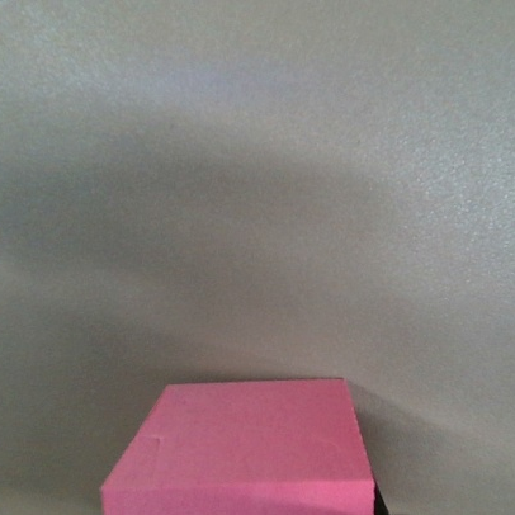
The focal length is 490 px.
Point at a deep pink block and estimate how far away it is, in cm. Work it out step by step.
Location: (237, 495)
Edges: (102, 494), (373, 494)
Size in the image = 373 - 102 = 271 px
Physical size ~ 6.0 cm
Depth = focal length * physical size / size in the image = 490 * 6.0 / 271 = 10.8 cm
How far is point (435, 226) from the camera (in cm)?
14.8
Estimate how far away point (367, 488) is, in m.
0.107
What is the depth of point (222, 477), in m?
0.110
